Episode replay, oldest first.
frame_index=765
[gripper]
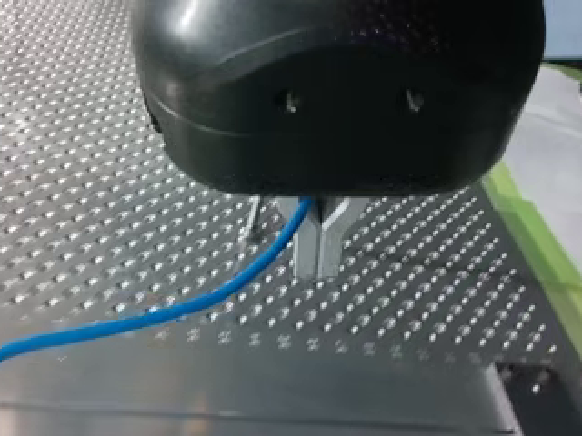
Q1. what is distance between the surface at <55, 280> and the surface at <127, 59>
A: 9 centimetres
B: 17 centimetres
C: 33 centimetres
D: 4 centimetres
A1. C

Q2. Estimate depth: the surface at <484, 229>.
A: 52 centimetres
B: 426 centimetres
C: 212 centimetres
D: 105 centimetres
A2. A

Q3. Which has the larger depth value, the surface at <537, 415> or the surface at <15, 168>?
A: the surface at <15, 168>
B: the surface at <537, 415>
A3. A

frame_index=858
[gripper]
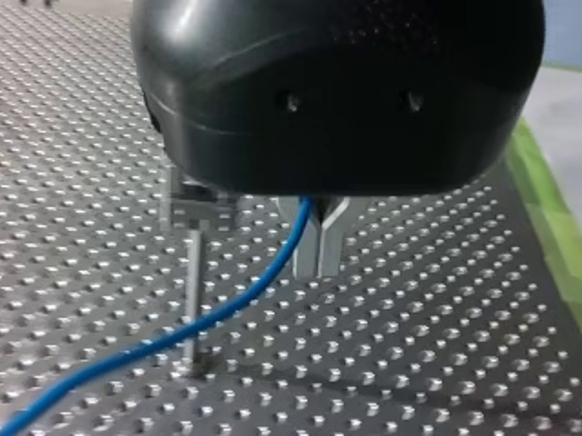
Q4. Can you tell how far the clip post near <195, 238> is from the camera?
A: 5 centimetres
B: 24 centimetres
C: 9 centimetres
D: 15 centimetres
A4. B

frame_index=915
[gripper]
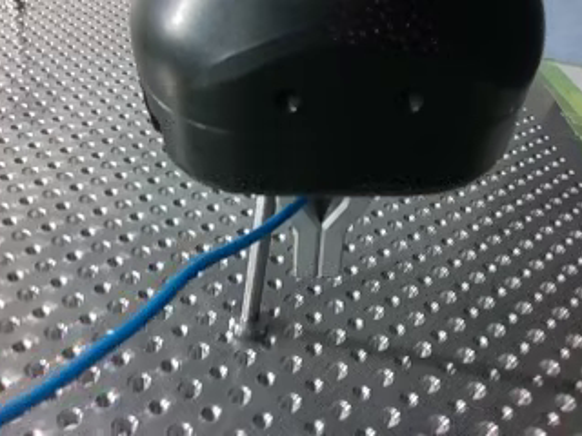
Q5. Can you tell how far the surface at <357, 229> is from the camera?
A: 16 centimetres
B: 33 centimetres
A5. B

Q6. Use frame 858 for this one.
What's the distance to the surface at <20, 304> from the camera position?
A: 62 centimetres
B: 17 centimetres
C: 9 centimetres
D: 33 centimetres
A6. D

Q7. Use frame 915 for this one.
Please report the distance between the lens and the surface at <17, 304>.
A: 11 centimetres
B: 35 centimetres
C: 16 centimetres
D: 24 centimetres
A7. D

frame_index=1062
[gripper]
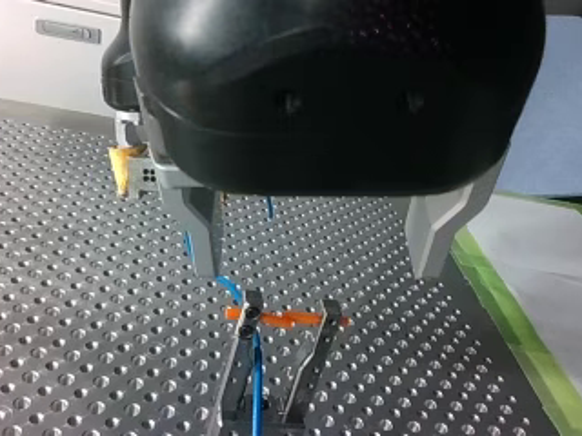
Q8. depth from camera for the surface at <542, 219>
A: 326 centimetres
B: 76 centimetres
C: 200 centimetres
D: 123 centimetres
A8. B

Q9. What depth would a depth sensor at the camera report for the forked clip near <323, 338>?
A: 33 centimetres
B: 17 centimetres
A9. B

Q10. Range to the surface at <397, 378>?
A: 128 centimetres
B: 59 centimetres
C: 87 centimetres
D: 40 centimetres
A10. D

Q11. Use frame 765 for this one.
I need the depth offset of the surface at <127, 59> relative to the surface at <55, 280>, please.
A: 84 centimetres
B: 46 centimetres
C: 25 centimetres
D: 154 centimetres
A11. C

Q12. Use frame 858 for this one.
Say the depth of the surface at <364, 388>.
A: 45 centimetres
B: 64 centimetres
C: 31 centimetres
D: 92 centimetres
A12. C

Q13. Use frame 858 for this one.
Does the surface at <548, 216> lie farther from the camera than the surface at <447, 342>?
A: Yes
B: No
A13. A

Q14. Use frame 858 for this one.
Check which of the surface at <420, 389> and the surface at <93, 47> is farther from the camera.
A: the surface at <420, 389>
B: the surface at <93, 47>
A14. B

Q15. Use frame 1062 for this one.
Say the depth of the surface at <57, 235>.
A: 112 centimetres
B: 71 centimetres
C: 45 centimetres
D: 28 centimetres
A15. C

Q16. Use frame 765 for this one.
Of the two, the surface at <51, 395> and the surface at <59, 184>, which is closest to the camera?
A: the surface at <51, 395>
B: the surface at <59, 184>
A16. A

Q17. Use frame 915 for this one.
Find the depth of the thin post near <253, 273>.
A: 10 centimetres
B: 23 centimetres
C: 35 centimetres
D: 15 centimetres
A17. B

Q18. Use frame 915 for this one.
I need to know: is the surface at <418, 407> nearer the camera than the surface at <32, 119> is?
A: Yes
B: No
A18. A

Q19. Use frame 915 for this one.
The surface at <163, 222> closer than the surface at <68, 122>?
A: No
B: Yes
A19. B

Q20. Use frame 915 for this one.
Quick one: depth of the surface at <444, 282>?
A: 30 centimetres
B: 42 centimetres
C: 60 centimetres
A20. A

